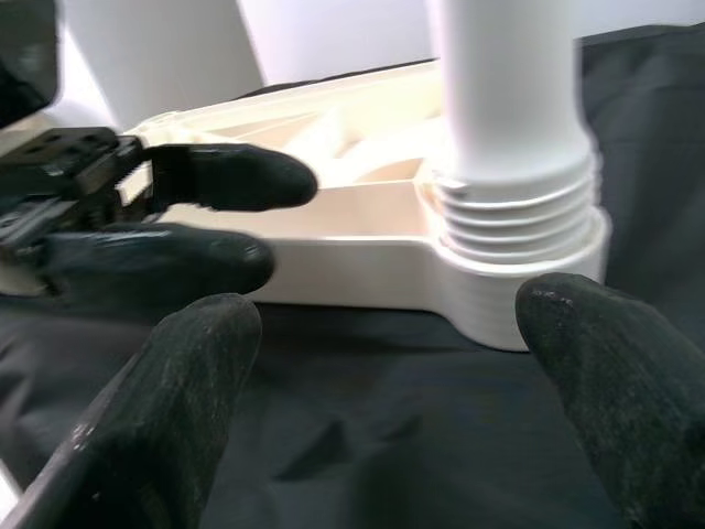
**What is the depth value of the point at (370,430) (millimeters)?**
Close to 170 mm.

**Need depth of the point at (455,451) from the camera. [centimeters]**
Roughly 15.4 cm from the viewpoint.

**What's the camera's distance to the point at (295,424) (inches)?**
Approximately 7.1 in.

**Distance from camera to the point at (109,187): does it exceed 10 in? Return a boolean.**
False

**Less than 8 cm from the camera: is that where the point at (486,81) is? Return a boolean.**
False

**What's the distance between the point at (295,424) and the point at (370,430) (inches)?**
About 1.2 in apart.

